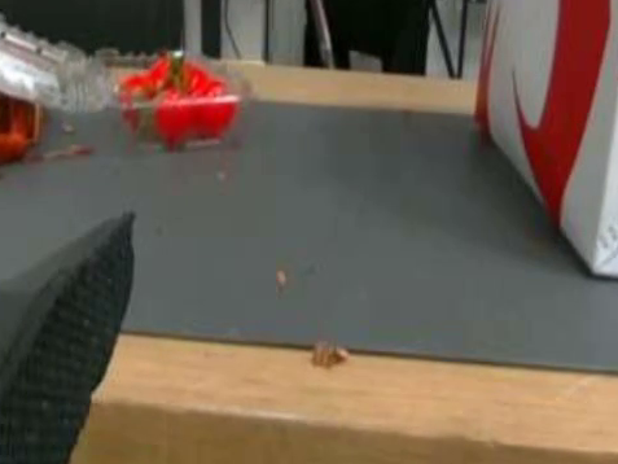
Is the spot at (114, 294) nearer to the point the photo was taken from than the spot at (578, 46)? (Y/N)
Y
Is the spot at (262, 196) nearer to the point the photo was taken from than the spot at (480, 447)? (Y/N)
N
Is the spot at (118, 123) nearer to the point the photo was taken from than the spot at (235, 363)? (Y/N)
N
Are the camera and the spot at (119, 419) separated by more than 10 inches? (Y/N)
N
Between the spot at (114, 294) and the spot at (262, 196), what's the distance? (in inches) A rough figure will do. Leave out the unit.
10
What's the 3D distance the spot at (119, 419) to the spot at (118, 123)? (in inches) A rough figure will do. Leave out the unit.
11
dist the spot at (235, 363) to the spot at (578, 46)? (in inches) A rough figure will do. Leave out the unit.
8
